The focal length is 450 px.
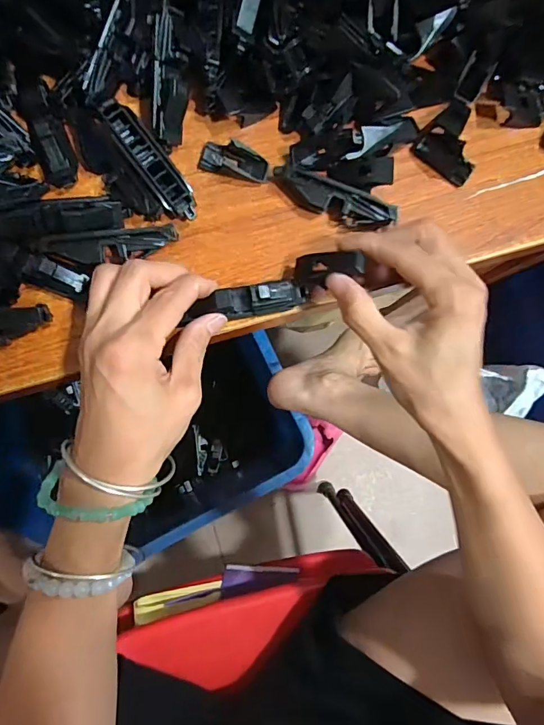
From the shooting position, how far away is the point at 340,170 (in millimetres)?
284

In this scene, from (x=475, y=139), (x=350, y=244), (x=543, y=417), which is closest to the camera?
(x=350, y=244)

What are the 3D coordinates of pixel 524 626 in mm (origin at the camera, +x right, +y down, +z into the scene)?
(150, 156, 265)

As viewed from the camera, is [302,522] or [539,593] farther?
[302,522]

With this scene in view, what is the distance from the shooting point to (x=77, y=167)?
27.3cm

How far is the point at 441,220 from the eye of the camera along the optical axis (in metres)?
0.30

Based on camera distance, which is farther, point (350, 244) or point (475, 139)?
point (475, 139)

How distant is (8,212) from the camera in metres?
0.25

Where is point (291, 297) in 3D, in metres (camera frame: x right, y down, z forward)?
(0.012, -0.040, 0.272)

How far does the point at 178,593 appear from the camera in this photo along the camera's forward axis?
52.2 centimetres

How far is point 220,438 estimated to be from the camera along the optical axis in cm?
73.4

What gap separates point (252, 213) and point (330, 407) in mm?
256

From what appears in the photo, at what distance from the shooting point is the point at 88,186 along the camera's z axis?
275 mm

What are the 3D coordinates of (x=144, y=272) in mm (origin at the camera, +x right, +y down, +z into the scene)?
(-67, -47, 233)

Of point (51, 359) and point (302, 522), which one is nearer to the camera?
point (51, 359)

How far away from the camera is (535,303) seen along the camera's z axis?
731mm

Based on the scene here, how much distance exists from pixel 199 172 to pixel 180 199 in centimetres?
2.9

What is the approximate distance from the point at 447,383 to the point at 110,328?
175mm

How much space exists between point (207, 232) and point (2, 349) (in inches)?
5.46

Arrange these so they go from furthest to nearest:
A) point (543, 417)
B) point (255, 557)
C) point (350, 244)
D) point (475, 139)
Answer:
point (255, 557) → point (543, 417) → point (475, 139) → point (350, 244)

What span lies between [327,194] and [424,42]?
0.391 feet

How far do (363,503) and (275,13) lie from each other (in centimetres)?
79.2

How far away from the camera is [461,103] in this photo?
11.98 inches
